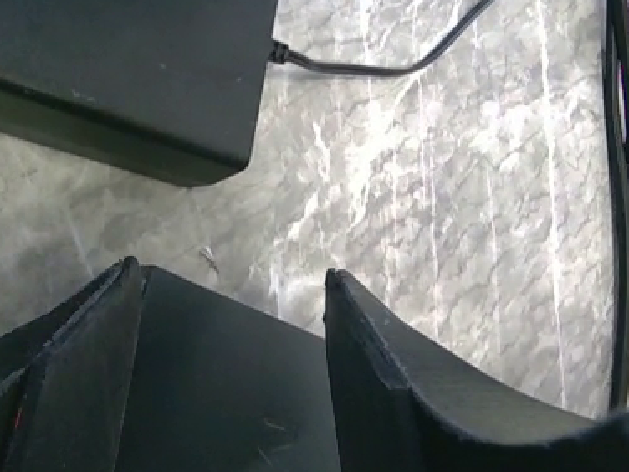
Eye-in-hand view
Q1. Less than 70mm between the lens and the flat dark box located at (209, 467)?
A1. no

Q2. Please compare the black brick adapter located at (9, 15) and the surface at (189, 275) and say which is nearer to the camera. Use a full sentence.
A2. Of the black brick adapter located at (9, 15) and the surface at (189, 275), the camera is closer to the black brick adapter located at (9, 15).

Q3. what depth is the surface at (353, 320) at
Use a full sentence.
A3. From the lens, the surface at (353, 320) is about 113mm away.

